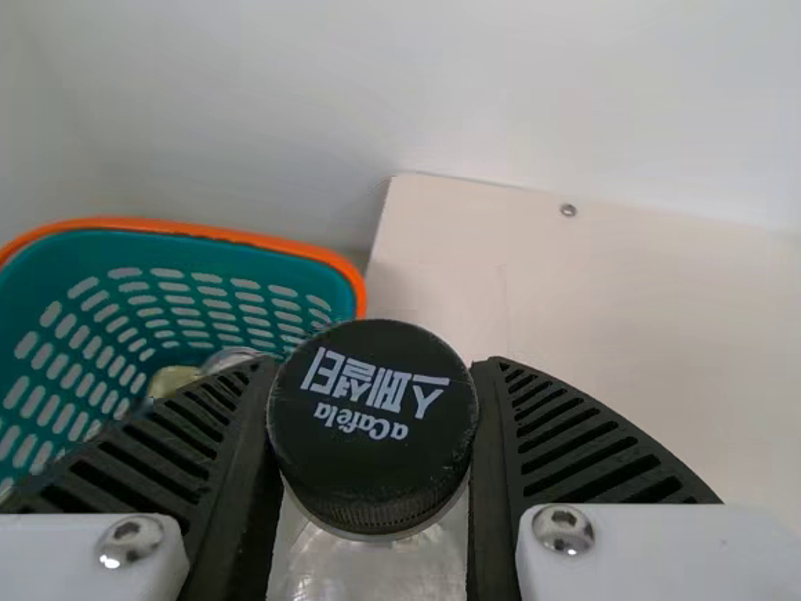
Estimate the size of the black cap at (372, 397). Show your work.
Actual size: about 4.1 cm
Endpoints: (372, 321), (372, 533)
Size in the image = 533 - 321 = 212 px
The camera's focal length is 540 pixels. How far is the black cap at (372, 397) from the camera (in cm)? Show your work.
Distance = focal length * actual size / size in the image = 540 * 4.1 / 212 = 10.4 cm
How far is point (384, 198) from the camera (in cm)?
55.8
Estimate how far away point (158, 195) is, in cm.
60.7
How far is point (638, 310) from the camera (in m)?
0.461
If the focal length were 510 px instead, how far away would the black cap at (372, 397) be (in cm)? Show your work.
Distance = focal length * actual size / size in the image = 510 * 4.1 / 212 = 9.9 cm
